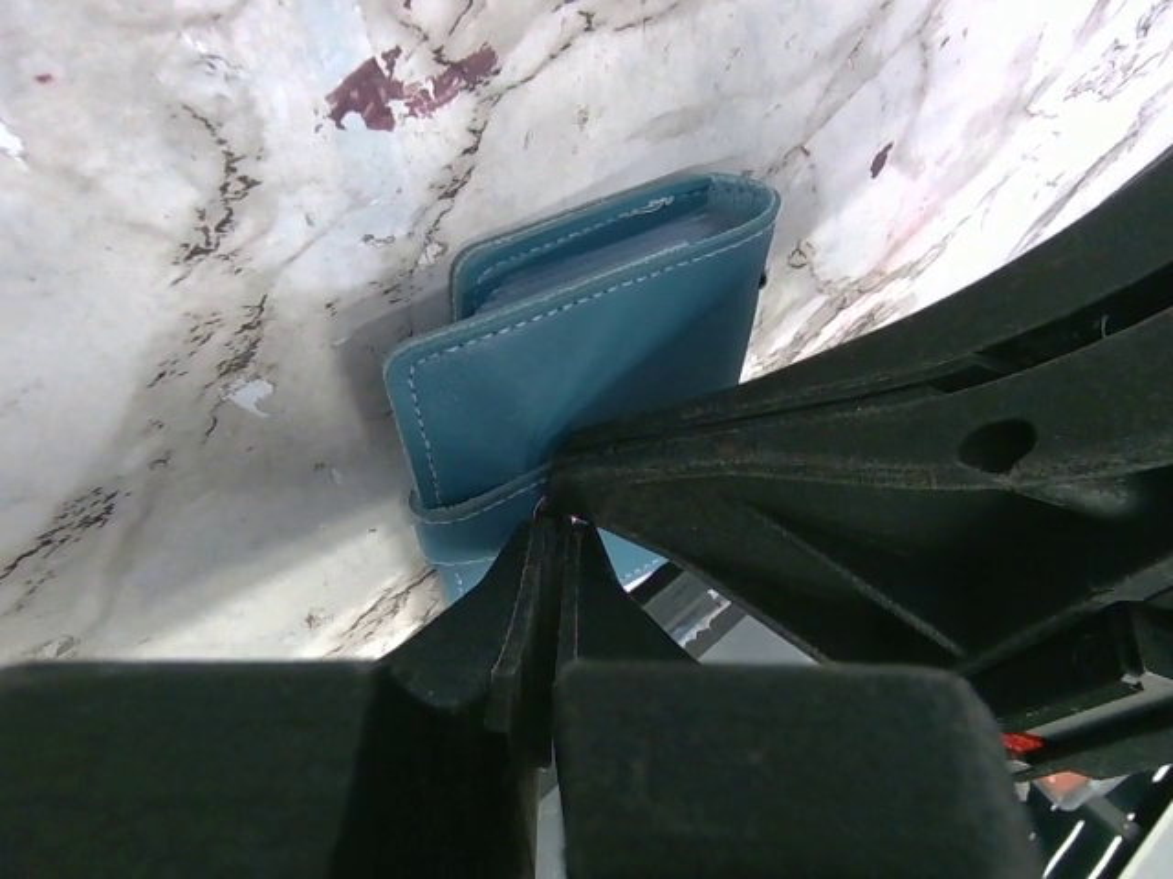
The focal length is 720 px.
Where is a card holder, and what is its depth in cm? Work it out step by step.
Pixel: (609, 310)
Endpoints: (410, 463), (766, 187)
Apparent span = √((766 − 410)² + (463 − 187)²) = 450 px
Physical span ≈ 8.6 cm
Depth = focal length × physical span ÷ apparent span = 720 × 8.6 ÷ 450 = 13.8 cm
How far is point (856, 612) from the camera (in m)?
0.141
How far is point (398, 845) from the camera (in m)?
0.041
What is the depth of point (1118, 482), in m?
0.092
